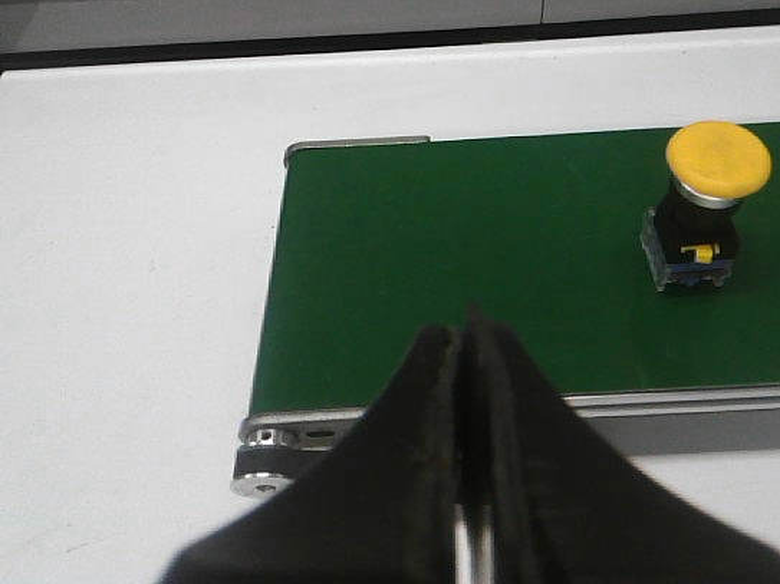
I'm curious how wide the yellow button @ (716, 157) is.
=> 38 mm
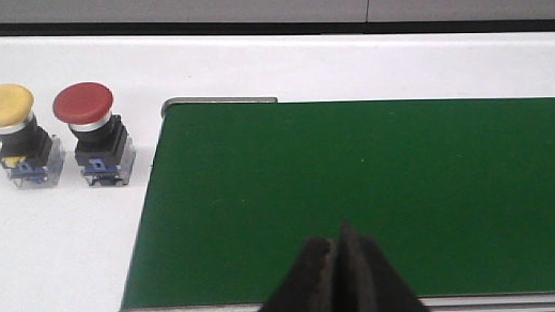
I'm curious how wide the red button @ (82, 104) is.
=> 37 mm
